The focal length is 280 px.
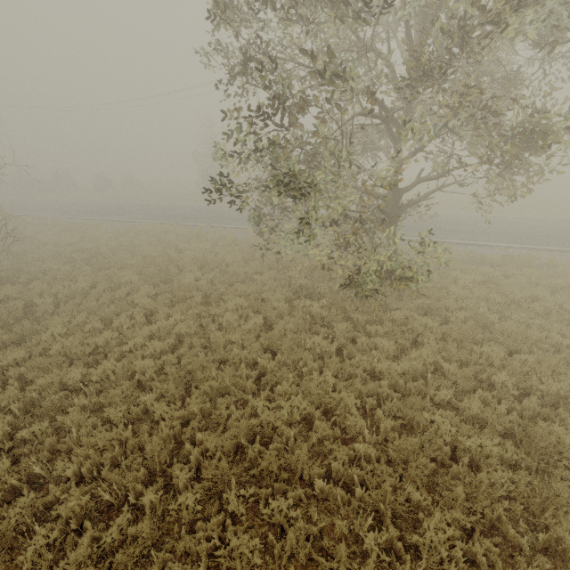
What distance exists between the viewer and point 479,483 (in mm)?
4156

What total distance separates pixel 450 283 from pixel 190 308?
910cm

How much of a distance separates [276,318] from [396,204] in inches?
223

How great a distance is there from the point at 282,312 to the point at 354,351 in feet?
9.24

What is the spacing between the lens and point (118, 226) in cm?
2164

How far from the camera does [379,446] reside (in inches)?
205

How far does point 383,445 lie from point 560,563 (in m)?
2.43

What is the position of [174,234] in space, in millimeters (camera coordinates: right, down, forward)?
(-7113, -3228, 18281)

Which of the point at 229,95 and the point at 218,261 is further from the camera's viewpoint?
the point at 218,261

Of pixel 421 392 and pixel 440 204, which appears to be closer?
pixel 421 392

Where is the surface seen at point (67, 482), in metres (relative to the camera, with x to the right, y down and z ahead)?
(-3.52, 3.19, 4.61)

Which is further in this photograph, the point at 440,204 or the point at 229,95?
the point at 440,204

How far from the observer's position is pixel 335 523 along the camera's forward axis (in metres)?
4.15

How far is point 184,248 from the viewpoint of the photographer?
585 inches

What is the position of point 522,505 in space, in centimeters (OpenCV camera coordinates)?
(346, 322, 416)

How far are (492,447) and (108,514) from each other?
6.09 meters

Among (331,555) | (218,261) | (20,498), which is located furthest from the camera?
(218,261)

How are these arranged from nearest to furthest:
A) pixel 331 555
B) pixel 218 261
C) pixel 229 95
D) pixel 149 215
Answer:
pixel 331 555
pixel 229 95
pixel 218 261
pixel 149 215

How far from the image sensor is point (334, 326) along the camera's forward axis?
8.23 metres

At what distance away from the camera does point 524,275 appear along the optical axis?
10.7m

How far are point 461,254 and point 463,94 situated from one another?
9766mm

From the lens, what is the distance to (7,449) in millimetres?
5023

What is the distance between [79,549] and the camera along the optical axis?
3.66m
